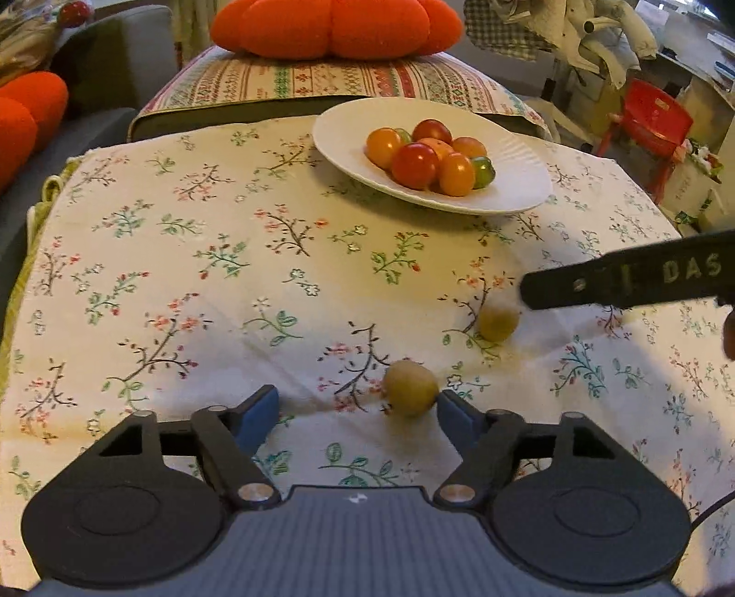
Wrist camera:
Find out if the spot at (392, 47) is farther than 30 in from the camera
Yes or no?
No

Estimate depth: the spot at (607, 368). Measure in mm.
185

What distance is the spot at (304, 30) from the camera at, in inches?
11.3

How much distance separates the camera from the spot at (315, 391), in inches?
6.6

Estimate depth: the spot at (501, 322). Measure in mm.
180

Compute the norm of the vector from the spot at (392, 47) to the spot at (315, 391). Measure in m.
0.395

